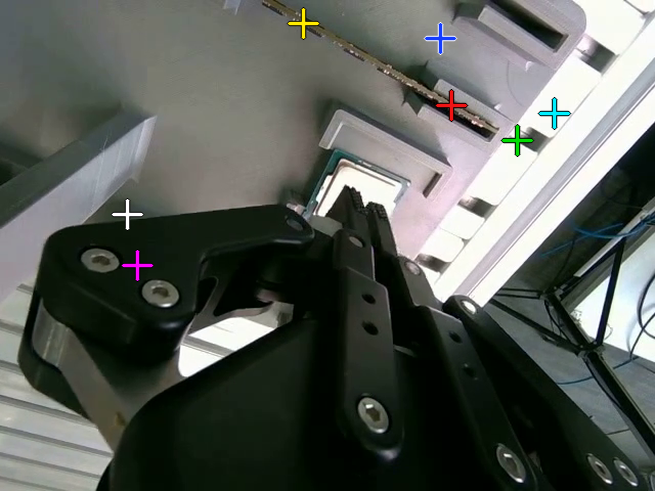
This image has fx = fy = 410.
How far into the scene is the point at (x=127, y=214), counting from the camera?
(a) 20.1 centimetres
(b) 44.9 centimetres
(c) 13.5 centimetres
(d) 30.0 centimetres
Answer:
(a)
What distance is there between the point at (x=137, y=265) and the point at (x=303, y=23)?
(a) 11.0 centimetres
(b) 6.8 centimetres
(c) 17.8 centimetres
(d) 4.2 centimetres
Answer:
(a)
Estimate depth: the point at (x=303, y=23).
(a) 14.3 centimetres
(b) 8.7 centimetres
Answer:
(a)
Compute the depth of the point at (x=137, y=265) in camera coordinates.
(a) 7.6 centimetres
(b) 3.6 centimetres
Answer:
(a)
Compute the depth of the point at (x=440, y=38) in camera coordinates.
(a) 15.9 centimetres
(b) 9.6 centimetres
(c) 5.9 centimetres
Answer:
(a)
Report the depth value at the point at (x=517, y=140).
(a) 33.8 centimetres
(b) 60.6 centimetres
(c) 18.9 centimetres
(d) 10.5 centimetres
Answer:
(c)
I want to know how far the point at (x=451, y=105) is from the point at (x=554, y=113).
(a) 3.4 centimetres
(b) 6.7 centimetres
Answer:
(b)
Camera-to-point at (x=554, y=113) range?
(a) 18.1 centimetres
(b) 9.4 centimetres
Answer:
(a)
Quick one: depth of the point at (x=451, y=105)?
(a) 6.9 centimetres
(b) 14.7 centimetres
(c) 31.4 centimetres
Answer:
(b)
